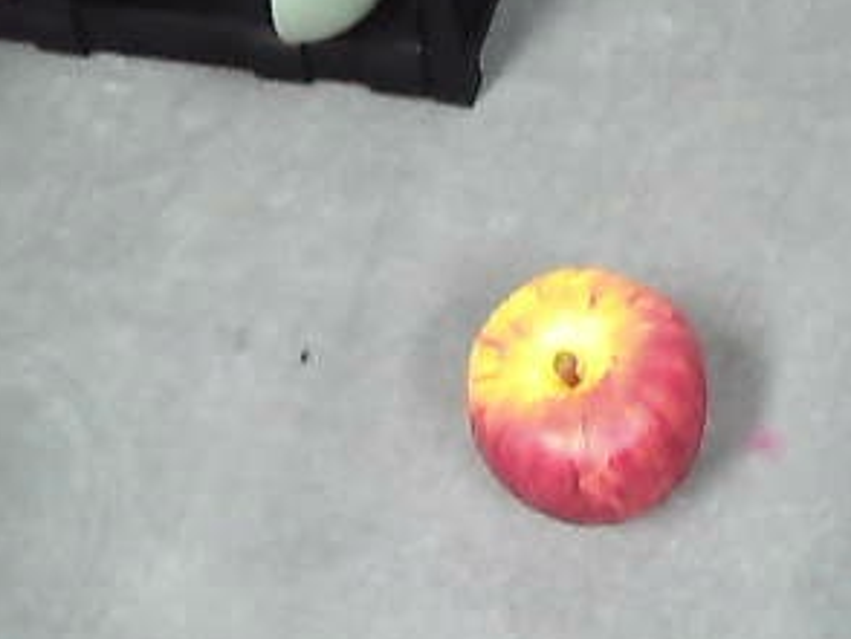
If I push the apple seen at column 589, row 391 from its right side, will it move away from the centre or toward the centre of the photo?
toward the centre

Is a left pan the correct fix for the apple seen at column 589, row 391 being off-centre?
no

